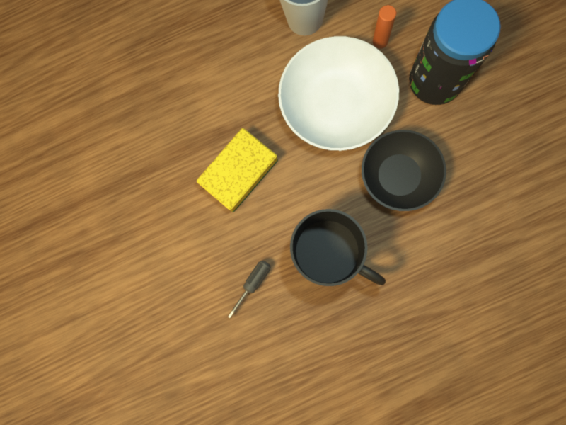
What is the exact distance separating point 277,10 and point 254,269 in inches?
15.33

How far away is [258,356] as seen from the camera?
60.8 centimetres

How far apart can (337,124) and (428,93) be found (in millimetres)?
128

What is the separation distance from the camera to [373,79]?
2.088 feet

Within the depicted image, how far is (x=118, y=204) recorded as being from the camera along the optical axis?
0.654 m

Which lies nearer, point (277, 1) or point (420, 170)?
point (420, 170)

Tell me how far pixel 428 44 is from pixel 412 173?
0.563ft

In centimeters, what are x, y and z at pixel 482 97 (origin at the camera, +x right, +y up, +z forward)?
(28.2, 16.3, 63.5)

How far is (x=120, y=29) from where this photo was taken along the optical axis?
2.280 ft

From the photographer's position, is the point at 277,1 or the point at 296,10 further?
the point at 277,1

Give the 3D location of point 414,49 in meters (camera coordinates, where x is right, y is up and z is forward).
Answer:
(0.192, 0.237, 0.653)

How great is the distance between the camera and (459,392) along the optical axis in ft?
1.907

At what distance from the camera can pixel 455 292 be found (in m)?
0.599

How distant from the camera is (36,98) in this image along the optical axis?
2.261 ft

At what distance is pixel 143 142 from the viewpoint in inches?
26.19

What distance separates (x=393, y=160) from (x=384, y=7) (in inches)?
7.90

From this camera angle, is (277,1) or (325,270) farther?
(277,1)

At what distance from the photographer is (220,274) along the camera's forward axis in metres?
0.628

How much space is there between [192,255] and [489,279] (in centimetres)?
40.7

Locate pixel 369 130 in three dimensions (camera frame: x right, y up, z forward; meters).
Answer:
(0.120, 0.113, 0.620)

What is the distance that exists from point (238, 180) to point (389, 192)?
209mm
